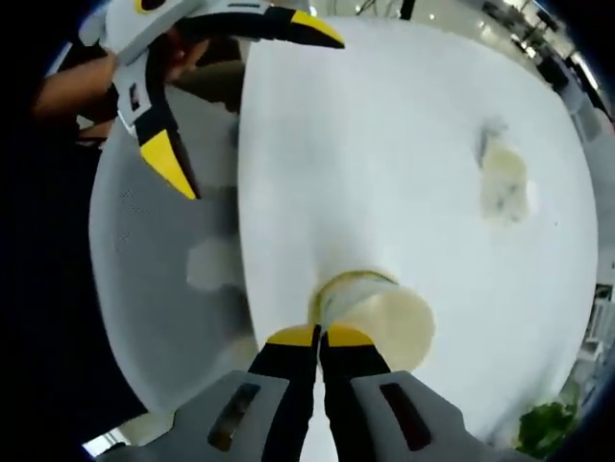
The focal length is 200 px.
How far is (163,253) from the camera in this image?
7.12 inches

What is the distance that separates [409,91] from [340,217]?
22.6 cm

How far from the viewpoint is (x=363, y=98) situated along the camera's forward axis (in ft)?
0.767

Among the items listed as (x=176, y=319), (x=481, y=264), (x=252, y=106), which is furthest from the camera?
(x=252, y=106)

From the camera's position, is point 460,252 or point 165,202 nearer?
point 165,202

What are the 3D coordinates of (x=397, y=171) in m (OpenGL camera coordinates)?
(0.097, 0.075, -0.227)

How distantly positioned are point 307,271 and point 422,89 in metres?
0.321

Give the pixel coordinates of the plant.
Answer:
(542, 428)

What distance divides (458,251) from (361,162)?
169mm

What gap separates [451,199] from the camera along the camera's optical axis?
8.67 inches

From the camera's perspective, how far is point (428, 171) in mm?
224

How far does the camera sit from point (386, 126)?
23.0cm

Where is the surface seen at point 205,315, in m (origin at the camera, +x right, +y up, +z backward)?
(-0.145, -0.105, -0.217)

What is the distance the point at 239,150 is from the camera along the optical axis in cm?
24.2

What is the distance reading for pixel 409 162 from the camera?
0.226 metres

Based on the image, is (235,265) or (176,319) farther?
(235,265)

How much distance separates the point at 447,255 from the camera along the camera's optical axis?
218mm

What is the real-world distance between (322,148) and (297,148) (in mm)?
31
